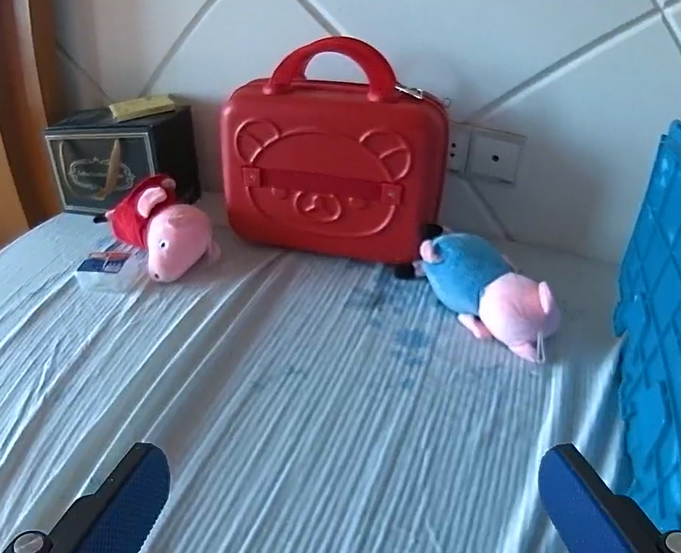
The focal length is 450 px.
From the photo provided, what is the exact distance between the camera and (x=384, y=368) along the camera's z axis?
1.591 ft

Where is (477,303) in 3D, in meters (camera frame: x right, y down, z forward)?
(0.161, 0.031, 0.512)

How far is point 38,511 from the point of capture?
31.7 cm

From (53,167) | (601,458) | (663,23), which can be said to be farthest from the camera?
(53,167)

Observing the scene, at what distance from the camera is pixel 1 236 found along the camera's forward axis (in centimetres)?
88.7

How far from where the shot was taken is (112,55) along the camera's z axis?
2.342 feet

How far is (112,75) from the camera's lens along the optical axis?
29.12 inches

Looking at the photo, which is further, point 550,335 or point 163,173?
point 163,173

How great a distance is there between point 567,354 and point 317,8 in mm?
595

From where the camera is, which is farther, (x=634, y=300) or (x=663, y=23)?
(x=663, y=23)

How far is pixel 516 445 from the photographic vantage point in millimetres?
401

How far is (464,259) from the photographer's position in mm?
514

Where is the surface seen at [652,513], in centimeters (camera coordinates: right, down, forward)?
(21.5, 15.9, 22.2)

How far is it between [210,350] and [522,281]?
1.201 ft

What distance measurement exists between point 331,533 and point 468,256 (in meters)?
0.339

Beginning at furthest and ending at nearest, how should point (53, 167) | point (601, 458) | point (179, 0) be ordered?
point (53, 167)
point (179, 0)
point (601, 458)

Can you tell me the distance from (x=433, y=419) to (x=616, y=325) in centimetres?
23.1

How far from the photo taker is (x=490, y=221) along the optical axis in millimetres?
707

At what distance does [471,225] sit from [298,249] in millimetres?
292

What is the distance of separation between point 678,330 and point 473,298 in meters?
0.262

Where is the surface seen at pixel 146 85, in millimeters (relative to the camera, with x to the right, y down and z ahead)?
(-364, -365, 739)

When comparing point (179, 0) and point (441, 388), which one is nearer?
point (441, 388)

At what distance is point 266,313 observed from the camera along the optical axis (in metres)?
0.552
